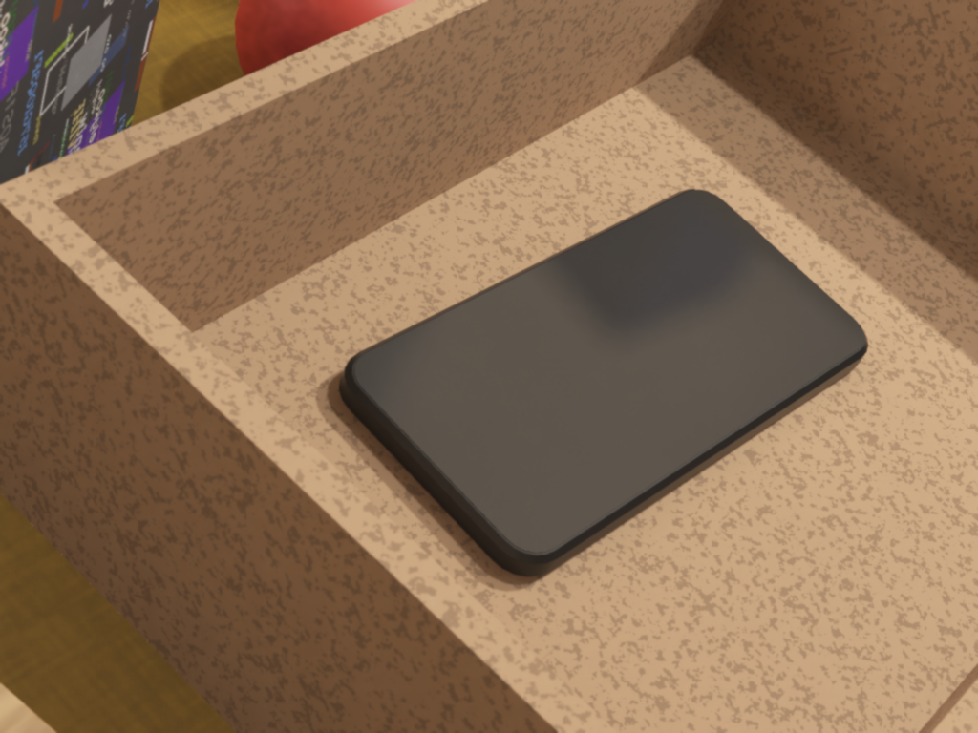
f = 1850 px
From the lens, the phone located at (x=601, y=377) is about 46cm away.
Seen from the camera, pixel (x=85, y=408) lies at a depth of 36cm.
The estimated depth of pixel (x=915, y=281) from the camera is 54cm.
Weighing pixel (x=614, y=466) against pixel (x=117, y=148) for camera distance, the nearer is pixel (x=117, y=148).
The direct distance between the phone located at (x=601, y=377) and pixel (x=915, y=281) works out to 13cm.
